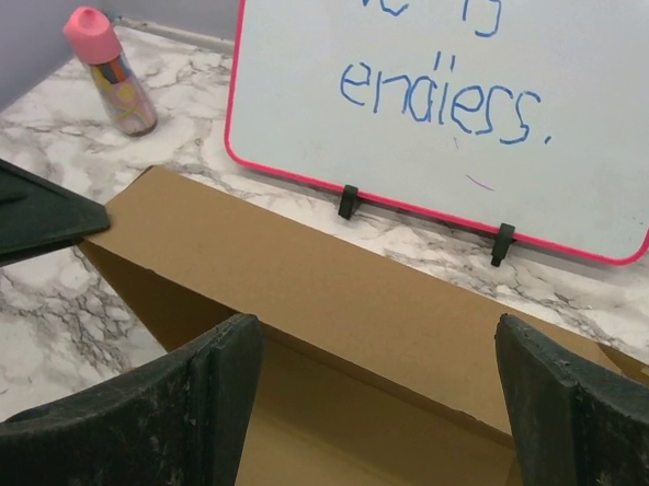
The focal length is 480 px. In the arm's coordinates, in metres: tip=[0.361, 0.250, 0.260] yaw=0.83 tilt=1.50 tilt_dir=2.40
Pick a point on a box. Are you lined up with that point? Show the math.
Box: at (379, 431)
Going straight down, the gripper lands at: (382, 385)
Error right in the image ≈ -0.008 m
Error up in the image ≈ 0.039 m (measured parallel to the ground, though from here the point appears below the landing spot)
Image right, in the arm's axes = (cos(yaw), sin(yaw)) = (cos(0.83), sin(0.83)) = (0.675, 0.738)
Image up, in the arm's axes = (-sin(yaw), cos(yaw)) = (-0.738, 0.675)
Move = error right × image right + error up × image up = -0.008 × (0.675, 0.738) + 0.039 × (-0.738, 0.675) = (-0.034, 0.020) m
Goal = tip + move = (0.361, 0.250) + (-0.034, 0.020) = (0.327, 0.270) m
Distance to move = √((-0.034)² + 0.020²) = 0.039 m
Lined up (within 0.02 m)? 0.039 ≥ 0.02, so no
